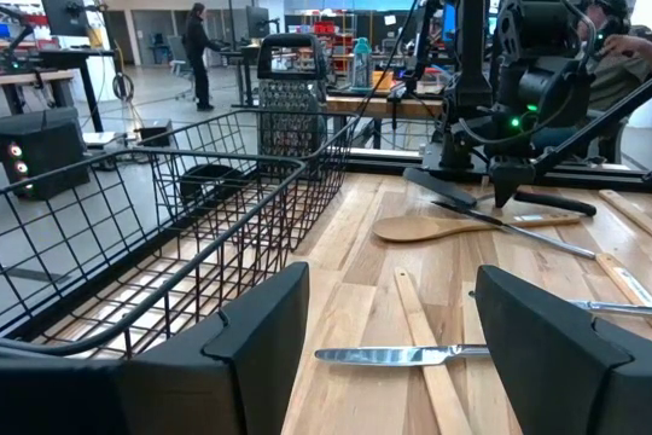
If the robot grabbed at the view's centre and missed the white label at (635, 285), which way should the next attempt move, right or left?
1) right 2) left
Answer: 1)
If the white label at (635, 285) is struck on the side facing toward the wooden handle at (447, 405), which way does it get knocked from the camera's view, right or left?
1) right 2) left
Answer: 1)
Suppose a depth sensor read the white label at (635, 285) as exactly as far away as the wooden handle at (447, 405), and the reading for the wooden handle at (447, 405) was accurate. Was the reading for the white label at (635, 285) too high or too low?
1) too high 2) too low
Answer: 2)
